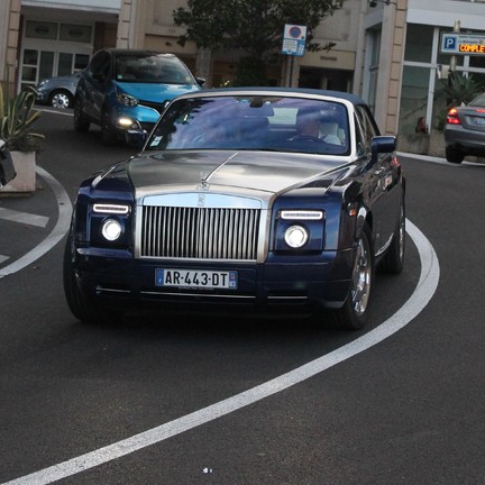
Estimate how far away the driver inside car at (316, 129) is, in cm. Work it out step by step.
Edge pixels: (296, 127), (339, 127)
Actual span ≈ 31.8 cm
Span in pixels = 339 - 296 = 43 px
Focal length ≈ 1320 px
Distance = focal length * actual span / span in pixels = 1320 * 31.8 / 43 = 976.2 cm
